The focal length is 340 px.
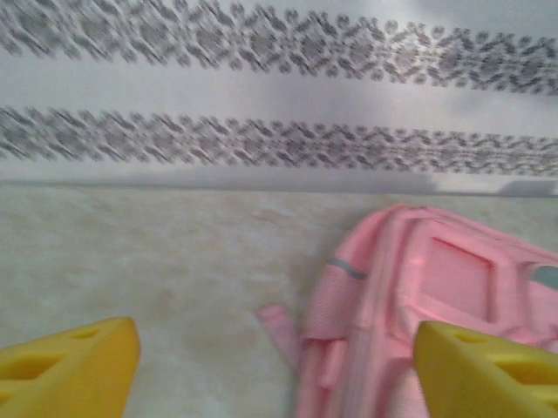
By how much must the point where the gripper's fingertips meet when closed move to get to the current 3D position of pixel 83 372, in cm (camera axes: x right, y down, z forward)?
(-4.0, -0.1, -2.4)

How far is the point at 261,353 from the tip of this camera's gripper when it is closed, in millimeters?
247

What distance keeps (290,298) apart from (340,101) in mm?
261

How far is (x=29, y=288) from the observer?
13.56 inches

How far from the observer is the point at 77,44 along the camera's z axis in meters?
0.37

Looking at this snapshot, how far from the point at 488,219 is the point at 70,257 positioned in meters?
0.58

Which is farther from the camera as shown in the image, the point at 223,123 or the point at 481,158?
the point at 481,158

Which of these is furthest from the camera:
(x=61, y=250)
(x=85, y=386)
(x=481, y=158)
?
(x=481, y=158)

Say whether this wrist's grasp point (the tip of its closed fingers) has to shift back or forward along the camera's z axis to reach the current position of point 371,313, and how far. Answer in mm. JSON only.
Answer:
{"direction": "forward", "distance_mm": 202}

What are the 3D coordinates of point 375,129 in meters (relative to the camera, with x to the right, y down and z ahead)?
(0.144, -0.116, 0.482)

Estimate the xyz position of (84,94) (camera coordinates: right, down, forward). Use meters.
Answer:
(-0.226, -0.140, 0.405)

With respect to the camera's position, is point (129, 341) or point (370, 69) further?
point (370, 69)

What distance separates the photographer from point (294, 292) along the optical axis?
37.7cm

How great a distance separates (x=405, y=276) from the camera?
1.062 feet

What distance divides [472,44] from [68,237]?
54.5 cm

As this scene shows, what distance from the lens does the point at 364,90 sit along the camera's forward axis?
0.44 metres

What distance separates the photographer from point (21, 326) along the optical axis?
31.3cm

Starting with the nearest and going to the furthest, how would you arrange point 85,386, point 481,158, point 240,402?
point 85,386, point 240,402, point 481,158

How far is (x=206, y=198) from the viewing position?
1.582 feet

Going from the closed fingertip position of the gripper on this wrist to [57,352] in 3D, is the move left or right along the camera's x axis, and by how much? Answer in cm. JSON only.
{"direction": "left", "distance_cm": 4.7}

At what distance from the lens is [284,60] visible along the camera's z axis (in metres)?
0.41

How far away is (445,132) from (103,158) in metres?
0.48

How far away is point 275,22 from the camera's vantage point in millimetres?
382

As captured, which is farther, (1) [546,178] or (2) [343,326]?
(1) [546,178]

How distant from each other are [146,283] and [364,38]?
37.4 centimetres

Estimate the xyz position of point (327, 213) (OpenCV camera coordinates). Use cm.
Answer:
(7.7, 0.3, 48.7)

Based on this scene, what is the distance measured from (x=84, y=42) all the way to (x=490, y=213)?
601mm
